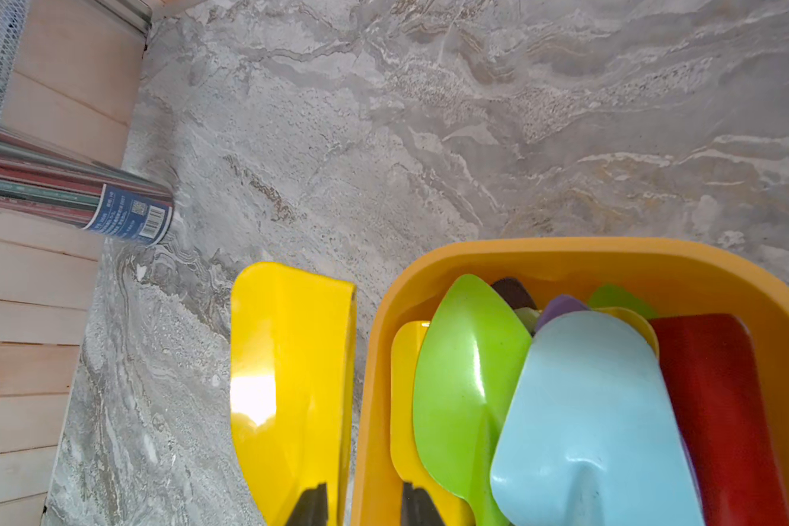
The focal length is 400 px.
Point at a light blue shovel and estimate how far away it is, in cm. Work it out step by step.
Position in the image: (593, 481)
Endpoints: (498, 504), (682, 447)
Span in the image = √((682 − 498)² + (504 − 447)²) = 193 px
Actual span ≈ 7.4 cm
Depth = focal length × actual span ÷ span in the image = 400 × 7.4 ÷ 193 = 15.3 cm
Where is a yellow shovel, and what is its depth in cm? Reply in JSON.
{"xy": [293, 308], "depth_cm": 12.8}
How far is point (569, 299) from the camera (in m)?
0.166
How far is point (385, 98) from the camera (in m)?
0.301
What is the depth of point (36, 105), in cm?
48.9
